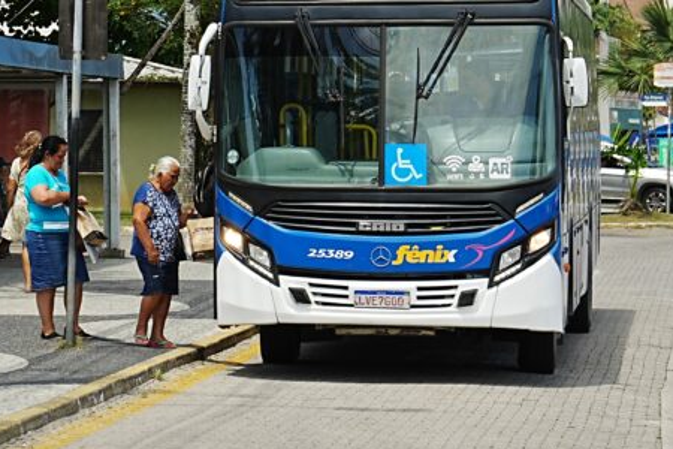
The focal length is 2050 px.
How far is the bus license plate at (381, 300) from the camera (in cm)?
1338.3
